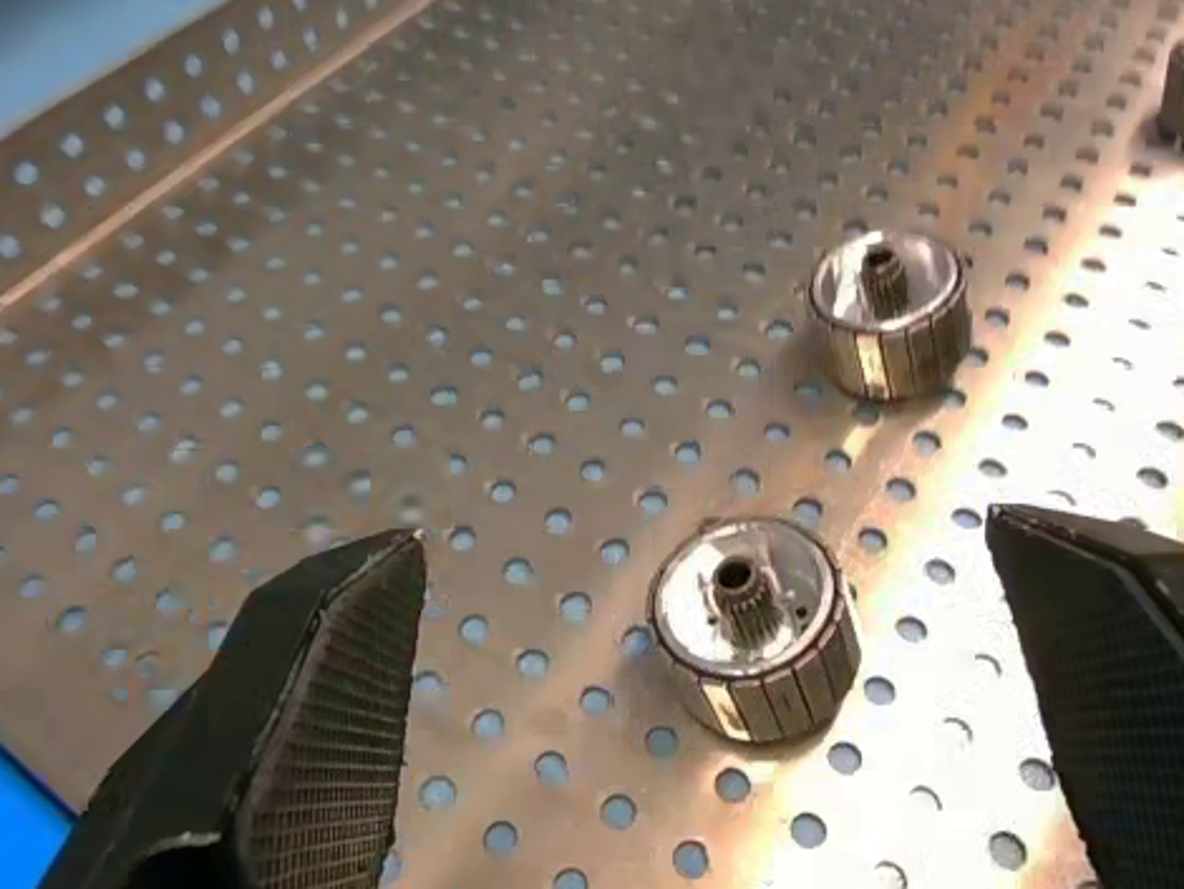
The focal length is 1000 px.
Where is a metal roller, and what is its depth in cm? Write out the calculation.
Location: (890, 313)
Edges: (811, 320), (964, 310)
Apparent span = √((964 − 811)² + (320 − 310)²) = 153 px
Physical span ≈ 3.5 cm
Distance = focal length × physical span ÷ apparent span = 1000 × 3.5 ÷ 153 = 22.9 cm
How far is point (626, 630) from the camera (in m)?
0.20
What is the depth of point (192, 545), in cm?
22.9
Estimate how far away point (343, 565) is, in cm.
9.2
